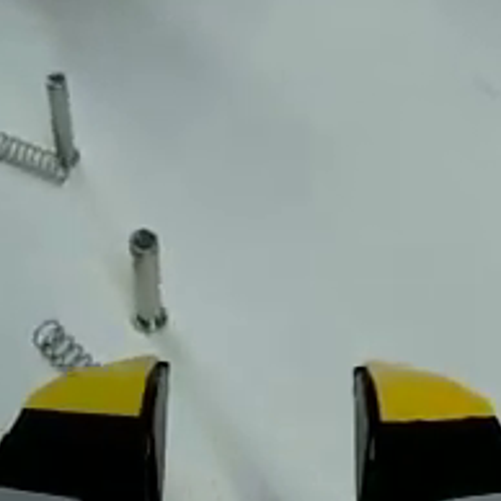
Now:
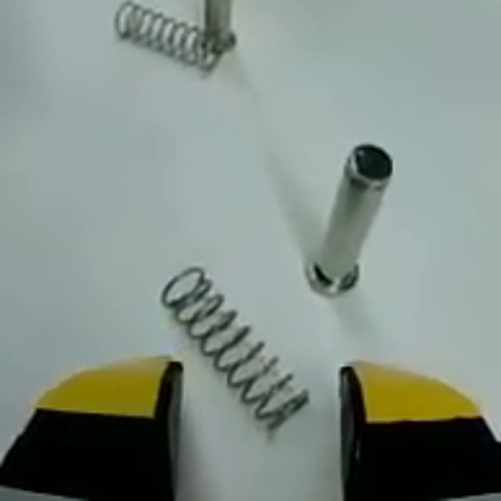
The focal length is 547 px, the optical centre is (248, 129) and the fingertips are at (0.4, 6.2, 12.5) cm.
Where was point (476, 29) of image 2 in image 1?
[278, 127]
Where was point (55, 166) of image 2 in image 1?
out of view
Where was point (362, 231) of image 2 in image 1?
[155, 287]
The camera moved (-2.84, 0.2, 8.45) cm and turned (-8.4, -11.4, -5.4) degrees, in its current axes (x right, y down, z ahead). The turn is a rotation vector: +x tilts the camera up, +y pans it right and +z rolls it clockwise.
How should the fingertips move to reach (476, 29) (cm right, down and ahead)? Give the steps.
Same point in image 1: (278, 127)
Lens distortion: too large to triangulate
Depth by eye ≈ 26.6 cm
Right of the camera ≈ 11.9 cm
Down from the camera ≈ -5.2 cm
From the fingertips = (right, down, depth) − fingertips = (11.9, -5.2, 26.6) − (0.4, 6.2, 12.5) = (11.5, -11.4, 14.1) cm
Would closing now pinch that exact spot? no
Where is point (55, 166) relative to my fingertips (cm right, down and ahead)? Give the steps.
Same point in image 1: out of view, so can't triangulate
Depth by eye ≈ 19.5 cm
Right of the camera ≈ -7.2 cm
Down from the camera ≈ 1.4 cm
From the fingertips = (right, down, depth) − fingertips = (-7.2, 1.4, 19.5) − (0.4, 6.2, 12.5) = (-7.6, -4.8, 7.0) cm
Would closing now pinch that exact spot? no
